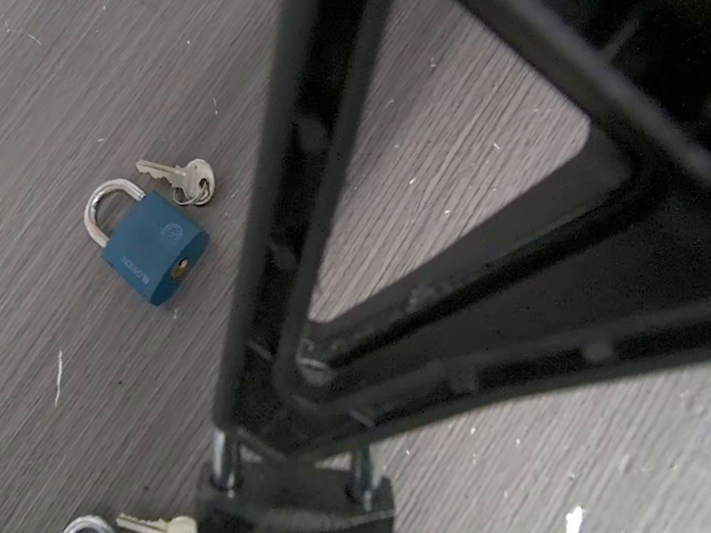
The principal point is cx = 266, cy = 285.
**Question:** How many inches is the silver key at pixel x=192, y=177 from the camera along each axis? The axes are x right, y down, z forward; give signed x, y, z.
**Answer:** (-1.8, -1.6, 9.8)

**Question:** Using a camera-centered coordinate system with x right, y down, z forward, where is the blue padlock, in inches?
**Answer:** (-2.3, -0.4, 9.2)

